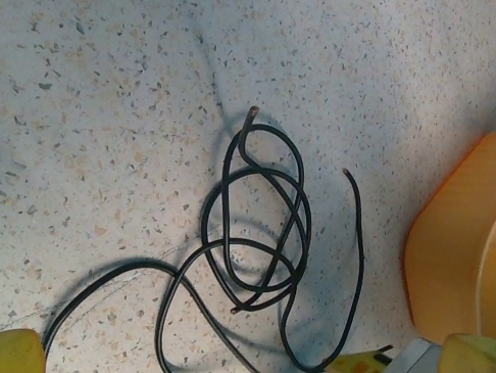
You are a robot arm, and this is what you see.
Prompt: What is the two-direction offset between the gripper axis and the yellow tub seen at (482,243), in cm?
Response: 17.5 cm right; 8.0 cm down

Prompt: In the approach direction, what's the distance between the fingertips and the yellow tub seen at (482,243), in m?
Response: 0.177 m

